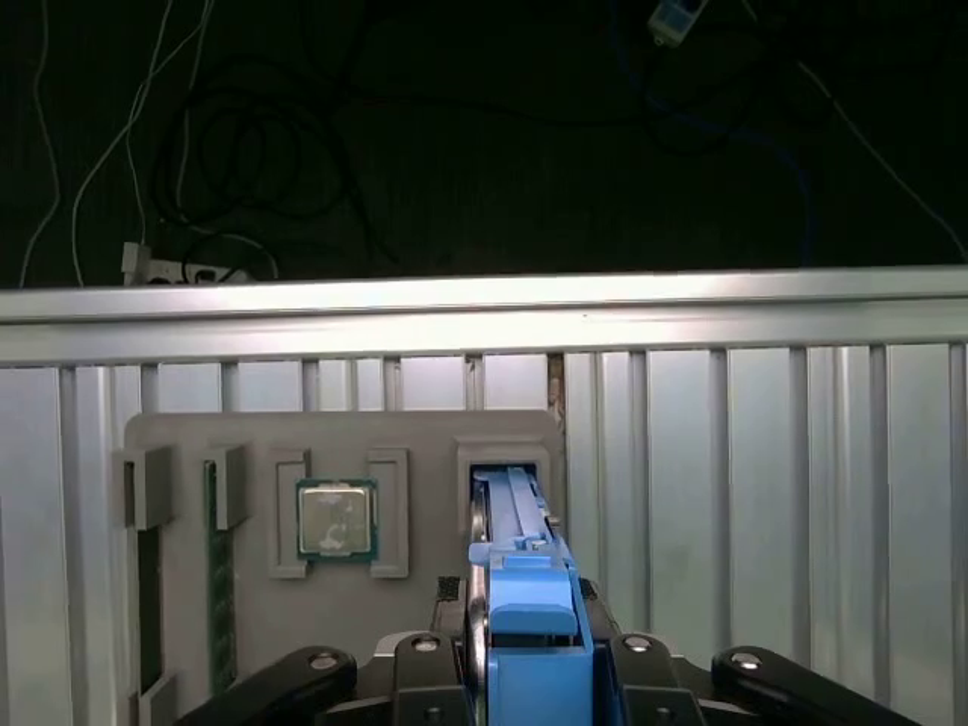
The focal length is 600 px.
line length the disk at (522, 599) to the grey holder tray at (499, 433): 16.3 cm
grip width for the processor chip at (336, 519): 3.6 cm
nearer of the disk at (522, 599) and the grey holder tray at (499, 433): The disk
